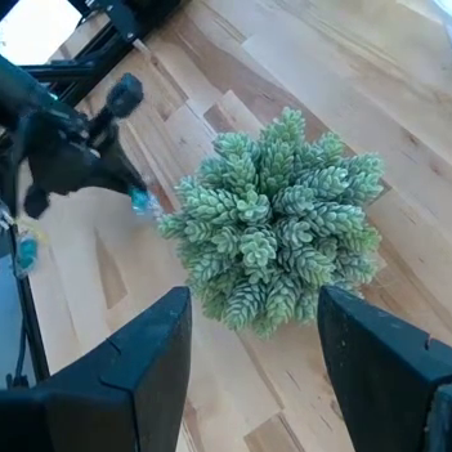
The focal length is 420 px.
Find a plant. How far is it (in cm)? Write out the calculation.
Position in the image: (278, 238)
Opposite edges: (187, 268), (382, 166)
Span in the image = sqrt((382 - 187)^2 + (268 - 166)^2) = 220 px
True span ≈ 14.0 cm
Depth = focal length * true span / span in the image = 420 * 14.0 / 220 = 26.7 cm
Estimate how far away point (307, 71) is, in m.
0.44
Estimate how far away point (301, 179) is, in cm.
25.8
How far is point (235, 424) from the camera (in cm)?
34.5
